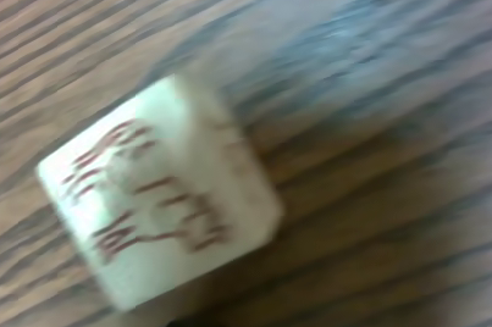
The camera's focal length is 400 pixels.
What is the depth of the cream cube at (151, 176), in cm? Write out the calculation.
Actual span ≈ 3.0 cm
Edges: (113, 110), (207, 271)
Span in pixels = √((207 - 113)² + (271 - 110)²) = 186 px
Distance = focal length · actual span / span in pixels = 400 · 3.0 / 186 = 6.5 cm
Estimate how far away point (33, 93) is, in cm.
10.0
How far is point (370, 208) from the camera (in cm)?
8.4
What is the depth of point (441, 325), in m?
0.084
